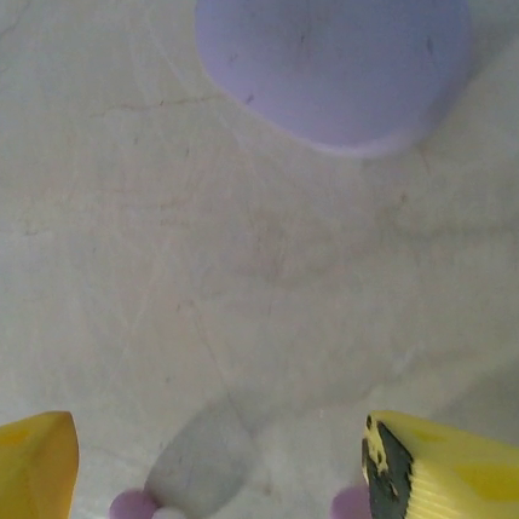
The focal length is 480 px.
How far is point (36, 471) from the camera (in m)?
0.075
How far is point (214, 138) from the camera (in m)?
0.136
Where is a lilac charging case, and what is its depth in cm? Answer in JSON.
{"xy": [350, 56], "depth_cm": 8.7}
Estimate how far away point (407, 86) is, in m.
0.083
